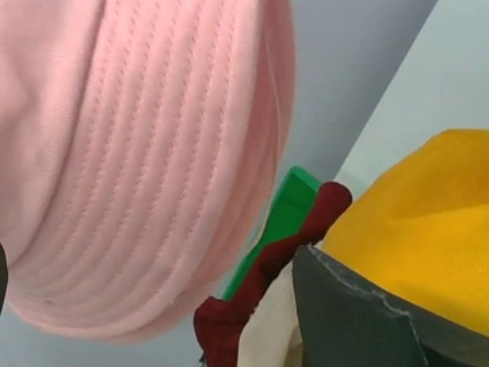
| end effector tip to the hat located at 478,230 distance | 114 mm |
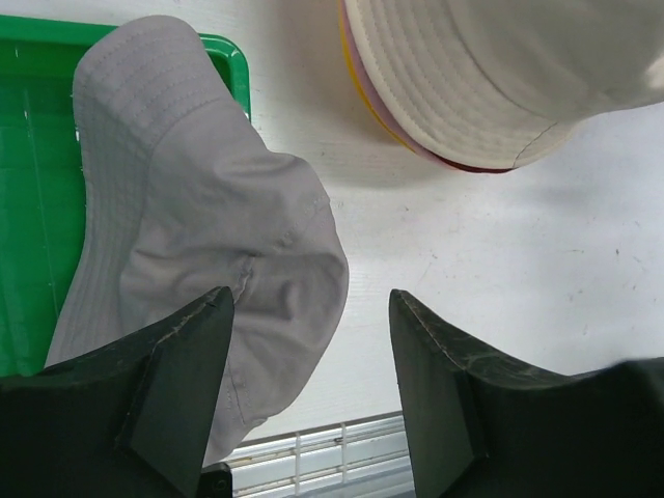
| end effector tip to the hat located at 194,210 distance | 87 mm |
